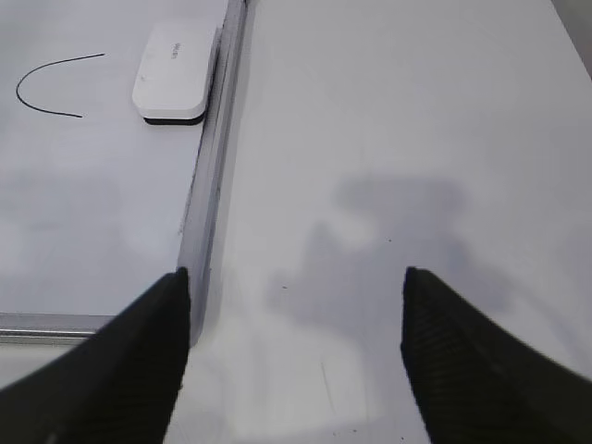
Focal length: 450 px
Which one is more distant from the lens: point (158, 193) or point (316, 382)?
point (158, 193)
Estimate how far from the lens point (157, 62) is.
405 mm
Tell me the distance from the viewpoint to point (181, 84).
392 mm
Who's farther from the camera here, point (524, 146) or point (297, 286)?
point (524, 146)
Tell me how far it is between point (181, 84) and point (524, 146).
304 mm
Point (11, 280) is how far from the camera?
319 mm
